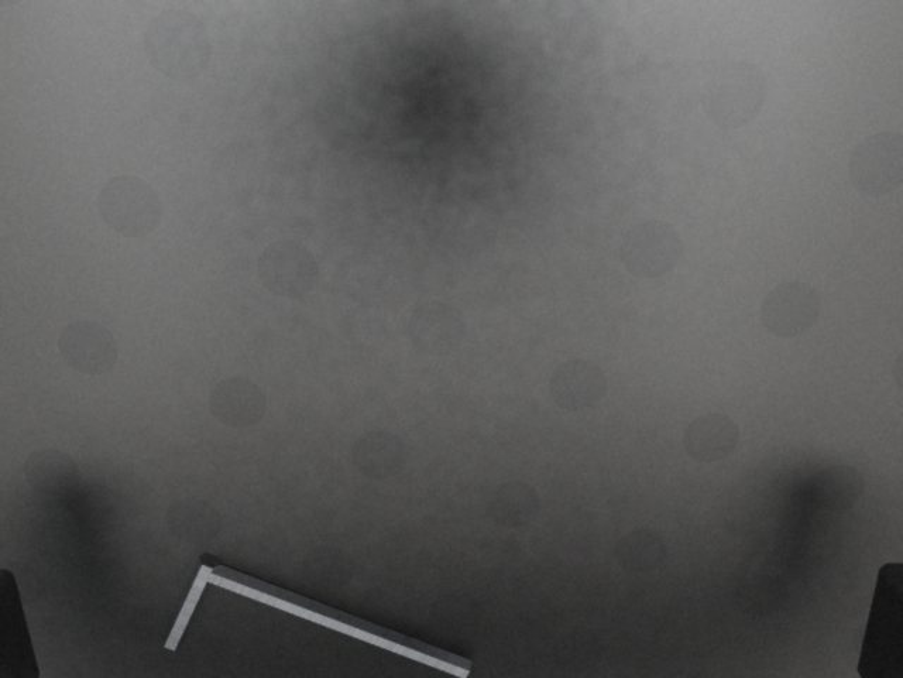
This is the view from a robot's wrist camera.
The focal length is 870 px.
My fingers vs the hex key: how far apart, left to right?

1.0 inches to the left

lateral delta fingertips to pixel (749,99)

1.7 inches to the right

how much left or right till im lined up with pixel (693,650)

1.8 inches to the right

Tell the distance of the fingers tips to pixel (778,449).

roughly 2.5 inches

